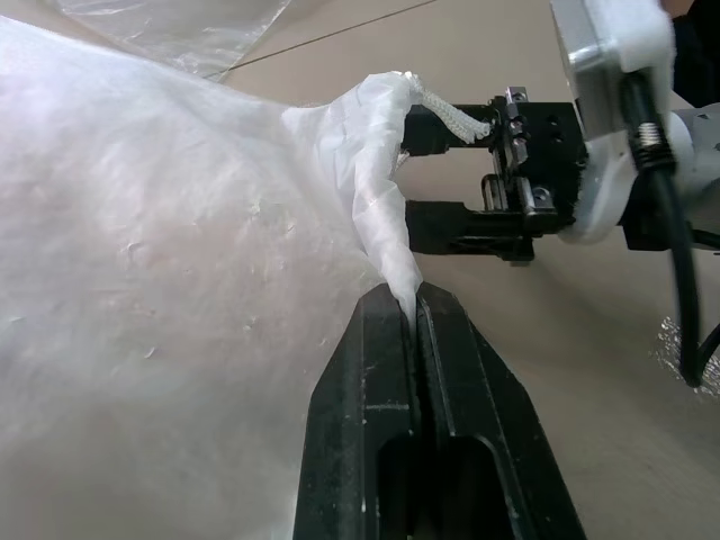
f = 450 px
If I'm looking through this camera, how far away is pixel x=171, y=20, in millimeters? 259 mm
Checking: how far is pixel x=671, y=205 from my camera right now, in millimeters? 112 mm
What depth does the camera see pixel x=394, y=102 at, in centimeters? 13.0 cm
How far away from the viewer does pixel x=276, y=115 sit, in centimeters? 19.8 cm
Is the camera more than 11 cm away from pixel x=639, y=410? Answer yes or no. Yes
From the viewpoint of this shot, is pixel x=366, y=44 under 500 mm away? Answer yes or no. Yes
